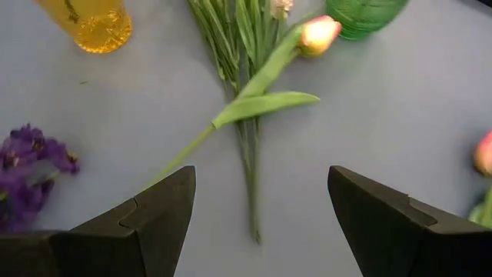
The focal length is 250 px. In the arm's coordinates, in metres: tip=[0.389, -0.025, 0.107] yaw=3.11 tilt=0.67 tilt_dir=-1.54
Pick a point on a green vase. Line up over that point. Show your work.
Green vase: at (364, 15)
Going straight down, the gripper lands at: (262, 197)
Offset right in the image ≈ 0.096 m
Offset up in the image ≈ 0.159 m
Image right, in the arm's axes = (cos(yaw), sin(yaw)) = (cos(3.11), sin(3.11)) = (-1.000, 0.032)
Image up, in the arm's axes = (-sin(yaw), cos(yaw)) = (-0.032, -1.000)
Move = offset right × image right + offset up × image up = 0.096 × (-1.000, 0.032) + 0.159 × (-0.032, -1.000) = (-0.101, -0.156) m
Goal = tip + move = (0.389, -0.025) + (-0.101, -0.156) = (0.288, -0.181) m
Distance to move = √((-0.101)² + (-0.156)²) = 0.186 m
Lined up before moving (within 0.02 m)? 0.186 ≥ 0.02, so no
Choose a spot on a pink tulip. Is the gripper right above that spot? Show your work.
Pink tulip: at (321, 29)
Going straight down, the gripper lands at: (262, 197)
Offset right in the image ≈ 0.058 m
Offset up in the image ≈ 0.152 m
Image right, in the arm's axes = (cos(yaw), sin(yaw)) = (cos(3.11), sin(3.11)) = (-1.000, 0.032)
Image up, in the arm's axes = (-sin(yaw), cos(yaw)) = (-0.032, -1.000)
Move = offset right × image right + offset up × image up = 0.058 × (-1.000, 0.032) + 0.152 × (-0.032, -1.000) = (-0.063, -0.150) m
Goal = tip + move = (0.389, -0.025) + (-0.063, -0.150) = (0.326, -0.175) m
Distance to move = √((-0.063)² + (-0.150)²) = 0.163 m
Lined up (within 0.02 m)? 0.163 ≥ 0.02, so no
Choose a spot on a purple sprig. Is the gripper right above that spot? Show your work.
Purple sprig: at (28, 148)
Going straight down, the gripper lands at: (262, 197)
Offset right in the image ≈ -0.173 m
Offset up in the image ≈ 0.031 m
Image right, in the arm's axes = (cos(yaw), sin(yaw)) = (cos(3.11), sin(3.11)) = (-1.000, 0.032)
Image up, in the arm's axes = (-sin(yaw), cos(yaw)) = (-0.032, -1.000)
Move = offset right × image right + offset up × image up = -0.173 × (-1.000, 0.032) + 0.031 × (-0.032, -1.000) = (0.172, -0.037) m
Goal = tip + move = (0.389, -0.025) + (0.172, -0.037) = (0.561, -0.062) m
Distance to move = √(0.172² + (-0.037)²) = 0.176 m
Lined up (within 0.02 m)? 0.176 ≥ 0.02, so no
